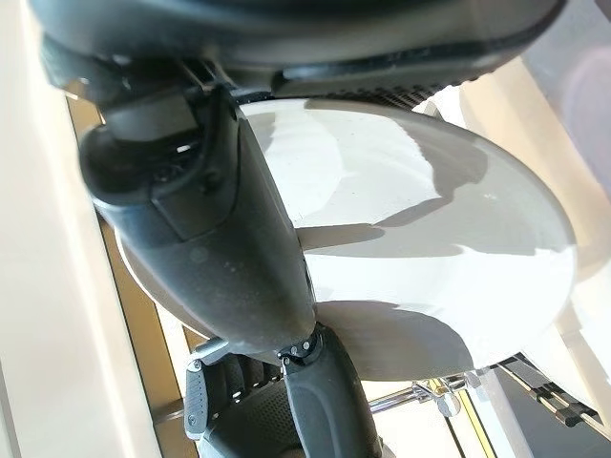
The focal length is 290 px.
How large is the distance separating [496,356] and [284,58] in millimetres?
166

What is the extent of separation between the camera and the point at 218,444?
0.529 ft

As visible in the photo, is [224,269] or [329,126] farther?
[329,126]

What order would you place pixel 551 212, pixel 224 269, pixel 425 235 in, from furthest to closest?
pixel 425 235 → pixel 551 212 → pixel 224 269

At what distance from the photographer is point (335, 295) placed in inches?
6.48

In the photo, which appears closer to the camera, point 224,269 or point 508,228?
point 224,269

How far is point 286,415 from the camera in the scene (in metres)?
0.168

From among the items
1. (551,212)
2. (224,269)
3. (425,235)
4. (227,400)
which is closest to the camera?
(224,269)

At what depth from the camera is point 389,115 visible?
0.244ft

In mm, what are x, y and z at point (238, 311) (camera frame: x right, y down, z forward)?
(-16, 18, 71)

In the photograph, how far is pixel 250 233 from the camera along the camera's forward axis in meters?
0.061

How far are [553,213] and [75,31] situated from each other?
0.122 m

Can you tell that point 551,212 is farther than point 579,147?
No

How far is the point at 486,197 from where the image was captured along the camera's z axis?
9.5cm

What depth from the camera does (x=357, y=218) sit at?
128 mm

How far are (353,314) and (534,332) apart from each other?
0.085 meters

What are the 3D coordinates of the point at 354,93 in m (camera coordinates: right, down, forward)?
(0.011, -0.032, 0.064)

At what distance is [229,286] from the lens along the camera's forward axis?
65 mm

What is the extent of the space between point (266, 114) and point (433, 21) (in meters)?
0.055

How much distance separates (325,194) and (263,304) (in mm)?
68

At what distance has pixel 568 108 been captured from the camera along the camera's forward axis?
0.123 meters

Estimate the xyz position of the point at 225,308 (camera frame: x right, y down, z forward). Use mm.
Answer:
(-19, 17, 69)

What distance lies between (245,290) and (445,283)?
11.2cm
